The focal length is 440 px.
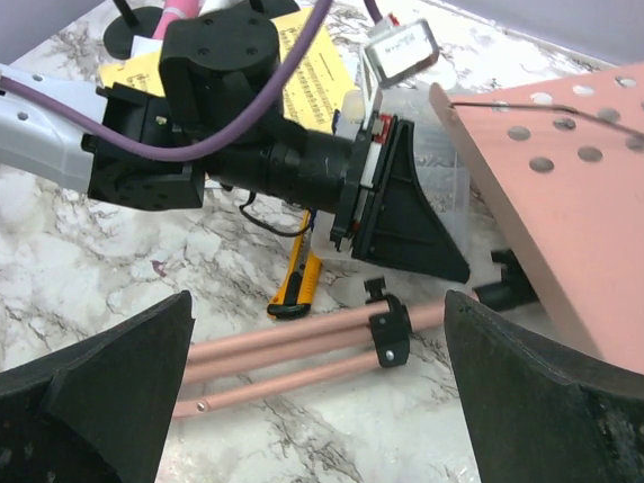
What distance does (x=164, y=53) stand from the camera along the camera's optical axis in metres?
0.247

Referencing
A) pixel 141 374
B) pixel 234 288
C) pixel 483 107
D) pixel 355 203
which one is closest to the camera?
pixel 141 374

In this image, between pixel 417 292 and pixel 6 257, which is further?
pixel 6 257

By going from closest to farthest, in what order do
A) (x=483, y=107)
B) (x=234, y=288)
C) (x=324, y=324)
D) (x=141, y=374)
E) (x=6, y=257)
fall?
1. (x=141, y=374)
2. (x=324, y=324)
3. (x=483, y=107)
4. (x=234, y=288)
5. (x=6, y=257)

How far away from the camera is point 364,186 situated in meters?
0.296

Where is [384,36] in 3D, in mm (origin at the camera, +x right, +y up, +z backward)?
(40, 130, -278)

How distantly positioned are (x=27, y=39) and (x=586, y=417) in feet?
3.059

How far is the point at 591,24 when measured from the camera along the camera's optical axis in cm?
48.5

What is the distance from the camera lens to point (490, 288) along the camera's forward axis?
0.338 m

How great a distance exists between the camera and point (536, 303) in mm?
371

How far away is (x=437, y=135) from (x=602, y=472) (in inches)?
15.72

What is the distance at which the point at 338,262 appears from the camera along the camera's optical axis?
425 mm

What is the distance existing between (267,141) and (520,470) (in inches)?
10.09

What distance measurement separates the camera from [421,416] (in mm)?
345

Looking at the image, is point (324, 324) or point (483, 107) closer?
point (324, 324)

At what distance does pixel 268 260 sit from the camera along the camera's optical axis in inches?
17.45

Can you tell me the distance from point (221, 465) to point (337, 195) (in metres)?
0.238

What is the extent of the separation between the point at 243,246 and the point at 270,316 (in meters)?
0.087

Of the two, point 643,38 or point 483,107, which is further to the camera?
point 643,38

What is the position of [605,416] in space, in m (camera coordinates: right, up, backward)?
(0.039, -0.024, -0.059)

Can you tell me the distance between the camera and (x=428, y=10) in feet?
1.948

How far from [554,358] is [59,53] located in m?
0.839

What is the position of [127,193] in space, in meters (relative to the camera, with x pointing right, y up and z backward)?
(-0.136, 0.034, -0.312)
